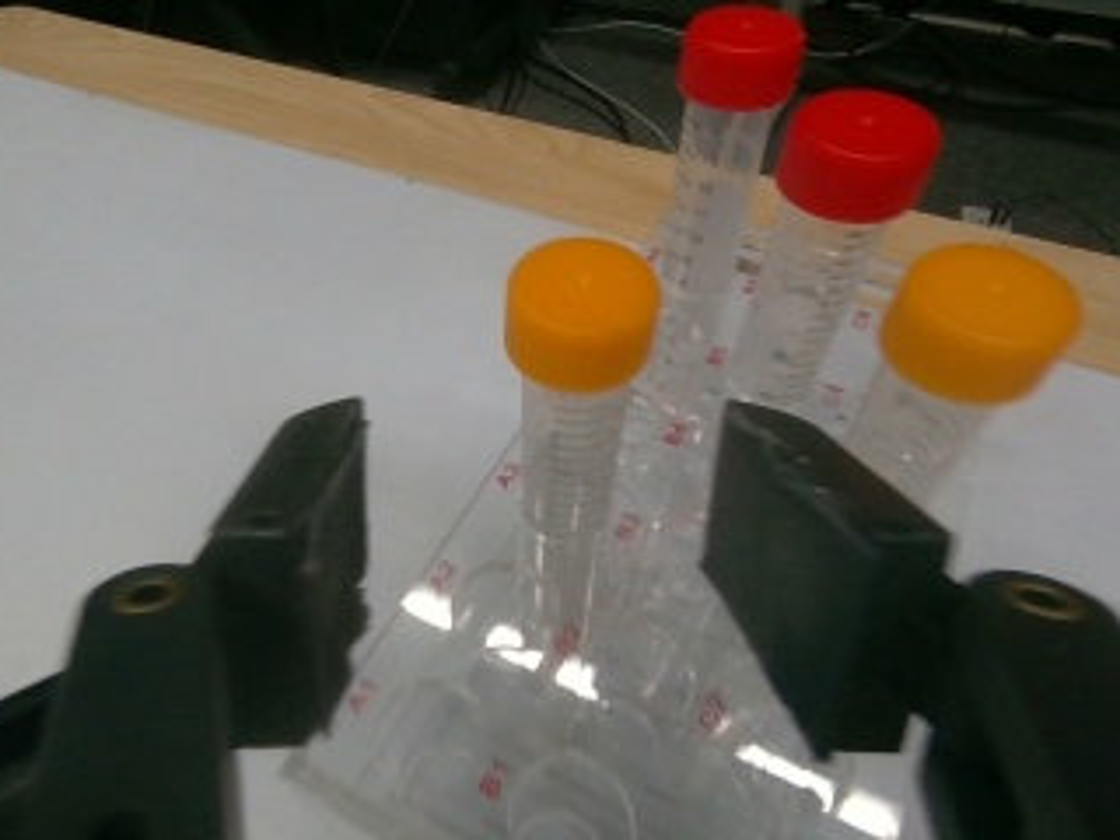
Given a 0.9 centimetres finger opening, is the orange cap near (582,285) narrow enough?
nope
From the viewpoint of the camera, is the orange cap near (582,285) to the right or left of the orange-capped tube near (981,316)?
left
